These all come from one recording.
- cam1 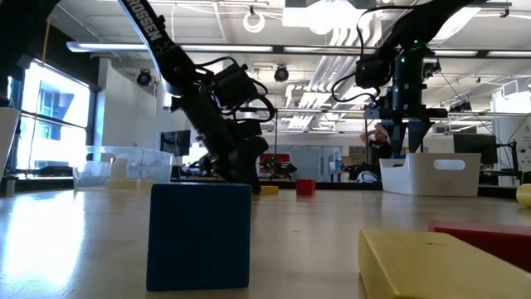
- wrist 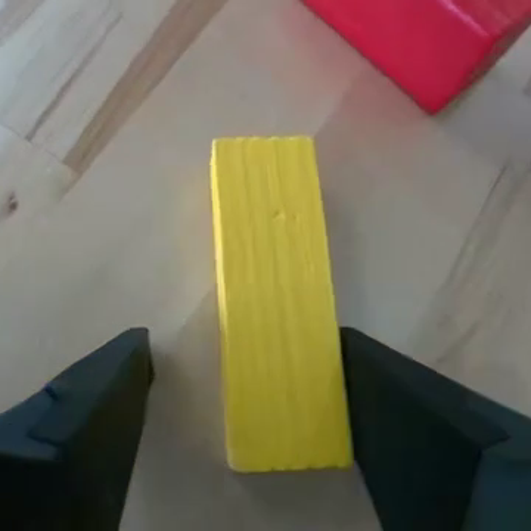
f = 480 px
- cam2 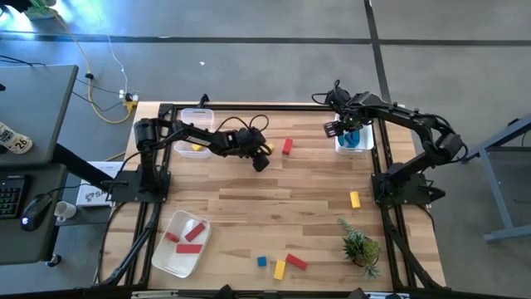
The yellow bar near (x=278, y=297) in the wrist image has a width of 0.02 meters.
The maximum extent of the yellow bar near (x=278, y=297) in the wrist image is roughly 0.07 meters.
